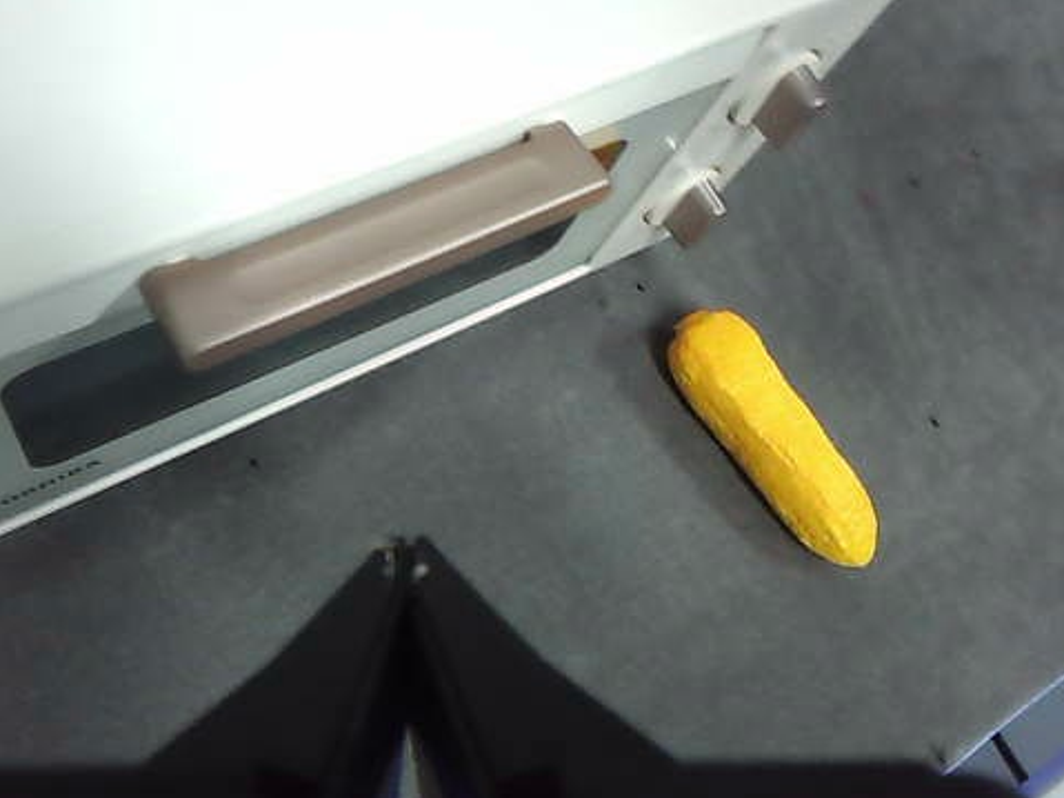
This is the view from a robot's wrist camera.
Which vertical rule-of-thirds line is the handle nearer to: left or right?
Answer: left
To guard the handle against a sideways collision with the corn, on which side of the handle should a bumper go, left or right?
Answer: right
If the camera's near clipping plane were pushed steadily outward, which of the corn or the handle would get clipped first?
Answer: the handle
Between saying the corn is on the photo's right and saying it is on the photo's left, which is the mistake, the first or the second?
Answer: the second
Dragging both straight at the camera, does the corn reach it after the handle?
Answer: yes
